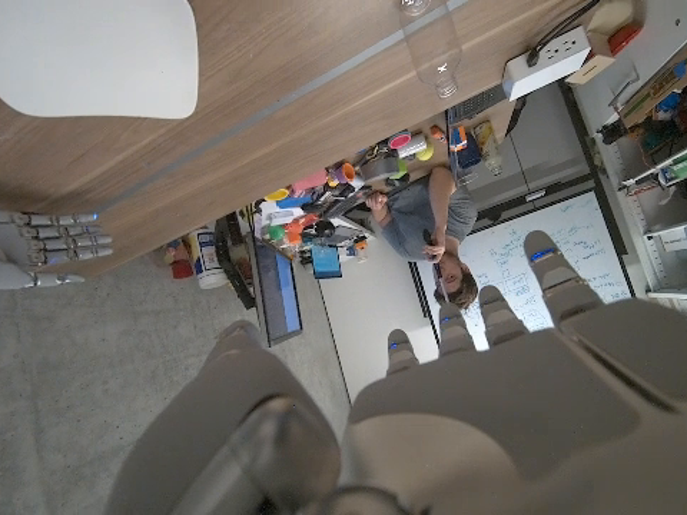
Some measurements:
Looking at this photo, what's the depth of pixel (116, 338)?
1120 mm

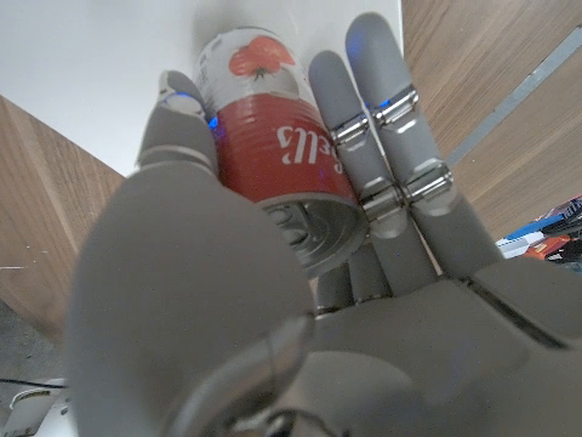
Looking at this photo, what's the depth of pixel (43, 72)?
149 mm

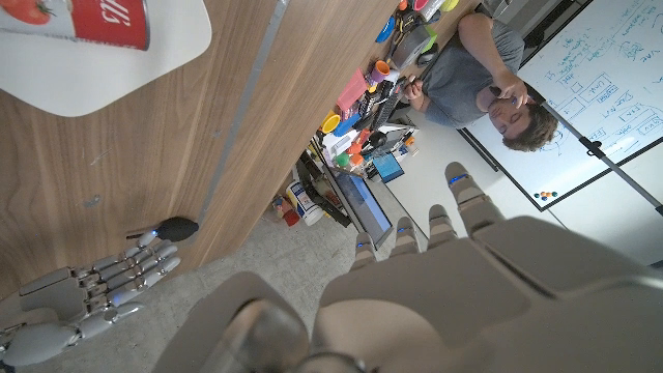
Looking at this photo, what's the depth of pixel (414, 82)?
1164 mm

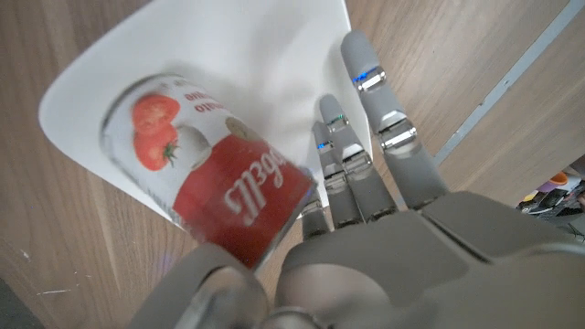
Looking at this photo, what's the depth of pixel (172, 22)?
115 mm

